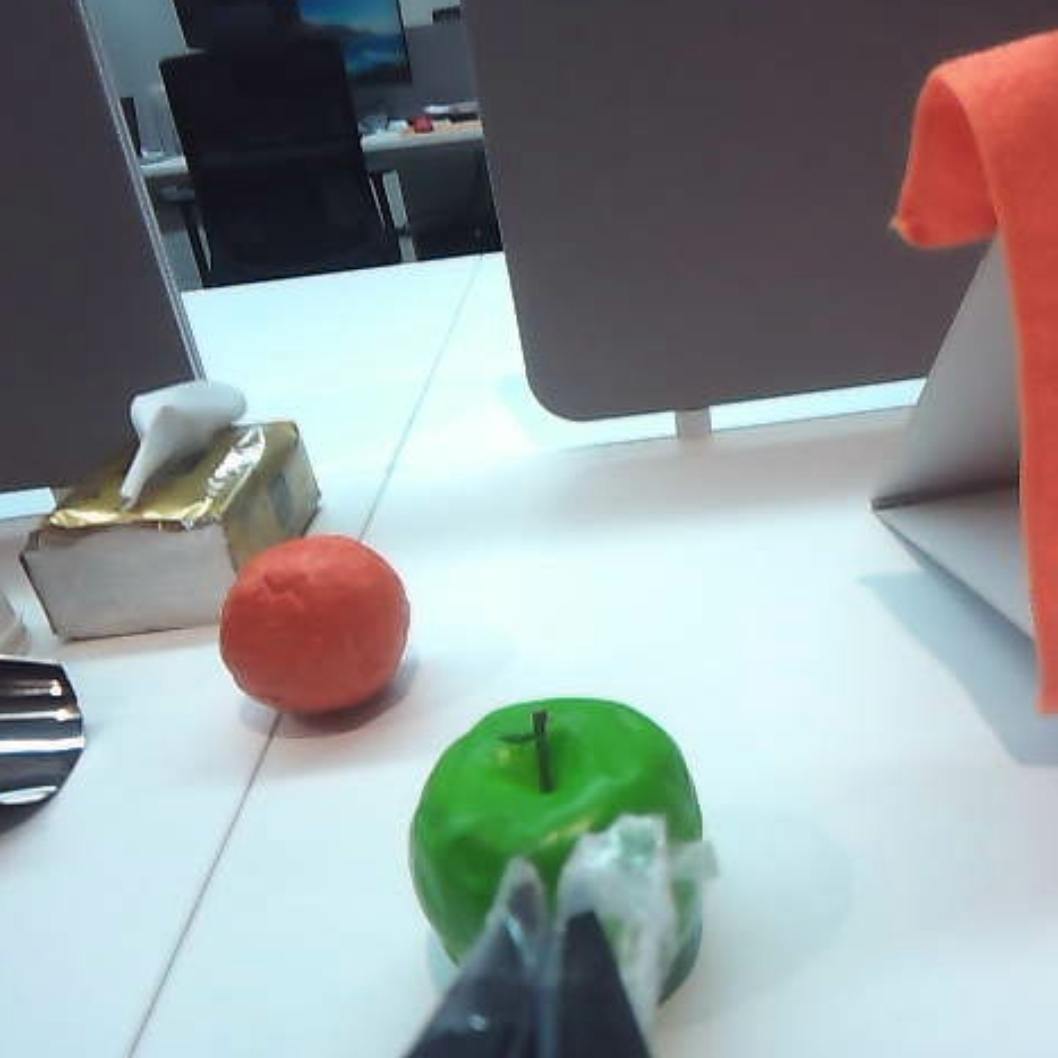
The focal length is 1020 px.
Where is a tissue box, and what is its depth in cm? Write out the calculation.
Position in the image: (155, 565)
Edges: (28, 575), (317, 501)
Size in the image = sqrt((317 - 28)^2 + (575 - 501)^2) = 298 px
True size: about 15.4 cm
Depth = focal length * true size / size in the image = 1020 * 15.4 / 298 = 52.7 cm
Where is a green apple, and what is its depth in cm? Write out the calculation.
Position in the image: (542, 775)
Edges: (412, 867), (670, 738)
Size in the image = sqrt((670 - 412)^2 + (867 - 738)^2) = 288 px
True size: about 7.5 cm
Depth = focal length * true size / size in the image = 1020 * 7.5 / 288 = 26.6 cm
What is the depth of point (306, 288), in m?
1.264
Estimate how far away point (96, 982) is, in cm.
31.2
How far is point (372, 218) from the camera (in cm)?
287.0
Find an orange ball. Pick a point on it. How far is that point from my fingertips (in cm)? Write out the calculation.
Where the fingertips would meet: at (548, 929), depth: about 9.5 cm
Orange ball: at (316, 615), depth: about 39.0 cm
Forward = object depth - fingertip depth = 39.0 - 9.5 = 29.5 cm
Right of the fingertips: about -11.7 cm
Down from the fingertips: about -0.1 cm
Straight-line distance = sqrt(forward^2 + right^2 + down^2) = sqrt(29.5^2 + (-11.7)^2 + (-0.1)^2) = 31.7 cm
